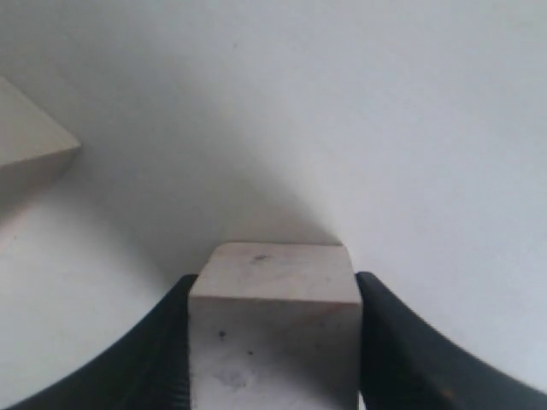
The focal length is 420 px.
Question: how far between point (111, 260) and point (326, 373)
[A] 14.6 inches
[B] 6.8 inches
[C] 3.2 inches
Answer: [C] 3.2 inches

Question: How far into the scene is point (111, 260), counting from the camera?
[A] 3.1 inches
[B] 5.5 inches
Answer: [B] 5.5 inches

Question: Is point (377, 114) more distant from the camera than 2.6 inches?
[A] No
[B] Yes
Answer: [B] Yes

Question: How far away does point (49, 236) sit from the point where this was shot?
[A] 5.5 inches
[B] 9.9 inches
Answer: [A] 5.5 inches

